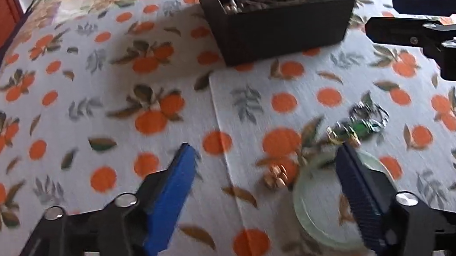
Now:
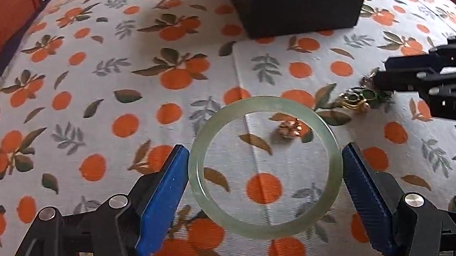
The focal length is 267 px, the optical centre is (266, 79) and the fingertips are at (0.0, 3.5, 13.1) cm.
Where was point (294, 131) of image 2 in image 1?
[280, 180]
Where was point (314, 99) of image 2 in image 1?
[300, 138]
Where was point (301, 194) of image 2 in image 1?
[290, 247]
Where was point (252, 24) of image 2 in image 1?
[229, 51]
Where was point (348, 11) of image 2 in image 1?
[334, 27]
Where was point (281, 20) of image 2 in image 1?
[261, 45]
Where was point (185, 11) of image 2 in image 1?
[158, 37]
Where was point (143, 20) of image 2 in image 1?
[114, 50]
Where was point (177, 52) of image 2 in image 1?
[150, 88]
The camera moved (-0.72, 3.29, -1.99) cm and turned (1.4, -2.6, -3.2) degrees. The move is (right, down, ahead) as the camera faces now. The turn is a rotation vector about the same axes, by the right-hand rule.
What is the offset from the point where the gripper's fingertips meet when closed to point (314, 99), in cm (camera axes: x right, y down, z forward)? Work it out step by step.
Match in image 1: (300, 138)
Lens distortion: small
Without the rotation = (300, 138) rotated by (-1.4, 2.6, 3.2) degrees = (309, 147)
Shift in y = 147 - 99 = 48 px
Pixels from centre = 147 - 79 = 68 px
Depth = (focal length · move down - pixels from centre · move ahead) / shift = (267 · 3.29 - 68 · (-1.99)) / 48 = (878.43 - (-135.32)) / 48 = 1013.75 / 48 = 21.1 cm
Right of the camera = (x - centre x) · depth / focal length = (314 - 266) · 21.1 / 267 = 3.8 cm
Down from the camera = (y - centre y) · depth / focal length = (99 - 79) · 21.1 / 267 = 1.6 cm
From the fingertips = (right, down, depth) - fingertips = (3.8, 1.6, 21.1) - (0.0, 3.5, 13.1) = (3.8, -1.9, 8.0) cm
Would closing now pinch that exact spot? no
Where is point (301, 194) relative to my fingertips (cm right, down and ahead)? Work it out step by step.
Match in image 1: (290, 247)
Lens distortion: too large to triangulate
Estimated depth ≈ 15.0 cm
Right of the camera ≈ 2.1 cm
Down from the camera ≈ 6.9 cm
From the fingertips = (right, down, depth) - fingertips = (2.1, 6.9, 15.0) - (0.0, 3.5, 13.1) = (2.1, 3.4, 1.9) cm
Would closing now pinch that exact spot? no
